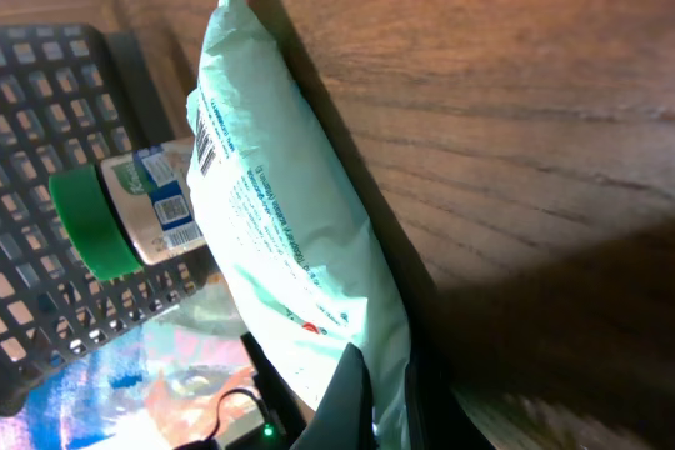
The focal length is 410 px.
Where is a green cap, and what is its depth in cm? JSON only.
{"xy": [104, 249], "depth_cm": 21.0}
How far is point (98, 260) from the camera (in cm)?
21.2
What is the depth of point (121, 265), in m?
0.222
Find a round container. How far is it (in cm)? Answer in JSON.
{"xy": [120, 199], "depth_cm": 21.2}
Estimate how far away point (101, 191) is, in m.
0.210
